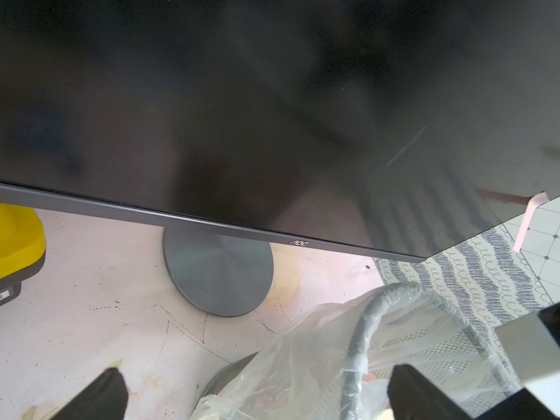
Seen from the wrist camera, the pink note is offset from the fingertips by 35.5 cm right.
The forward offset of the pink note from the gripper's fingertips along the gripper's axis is 26.3 cm.
